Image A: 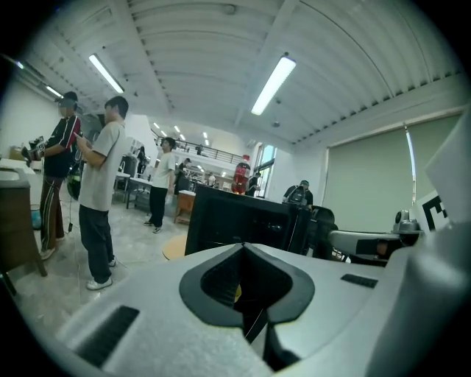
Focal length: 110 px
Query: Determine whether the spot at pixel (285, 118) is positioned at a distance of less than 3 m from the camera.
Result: yes
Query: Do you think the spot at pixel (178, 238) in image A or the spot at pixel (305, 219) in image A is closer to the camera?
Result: the spot at pixel (305, 219) in image A
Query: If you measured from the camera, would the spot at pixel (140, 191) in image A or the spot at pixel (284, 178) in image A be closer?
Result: the spot at pixel (140, 191) in image A
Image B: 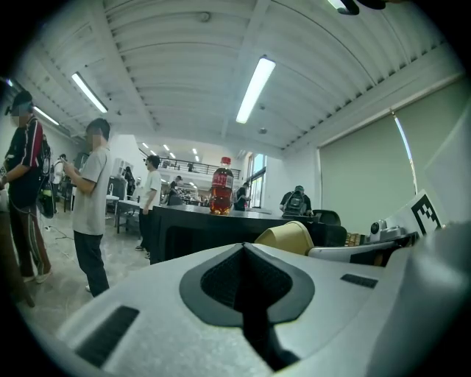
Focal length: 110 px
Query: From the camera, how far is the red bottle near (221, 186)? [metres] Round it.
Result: roughly 0.3 m
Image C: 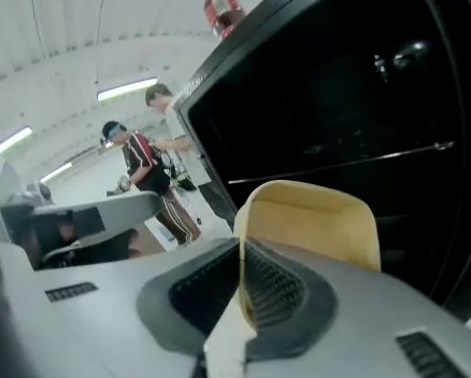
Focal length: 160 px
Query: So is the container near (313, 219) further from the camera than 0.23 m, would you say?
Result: no
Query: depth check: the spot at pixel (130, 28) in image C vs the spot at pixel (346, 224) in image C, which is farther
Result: the spot at pixel (130, 28) in image C
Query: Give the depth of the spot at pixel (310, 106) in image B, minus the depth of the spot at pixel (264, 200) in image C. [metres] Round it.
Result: 1.4 m
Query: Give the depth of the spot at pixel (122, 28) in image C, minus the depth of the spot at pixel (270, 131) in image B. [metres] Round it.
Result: -1.3 m
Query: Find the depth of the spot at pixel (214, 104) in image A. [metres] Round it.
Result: roughly 2.1 m
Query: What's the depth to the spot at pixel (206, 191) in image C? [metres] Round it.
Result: roughly 1.2 m
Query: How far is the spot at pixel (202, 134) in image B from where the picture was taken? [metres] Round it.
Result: roughly 2.6 m
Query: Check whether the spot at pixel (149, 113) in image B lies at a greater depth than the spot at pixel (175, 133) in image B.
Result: no
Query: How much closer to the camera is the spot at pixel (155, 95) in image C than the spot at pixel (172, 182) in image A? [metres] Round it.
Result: 0.7 m
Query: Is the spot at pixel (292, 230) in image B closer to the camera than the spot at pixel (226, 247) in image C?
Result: no
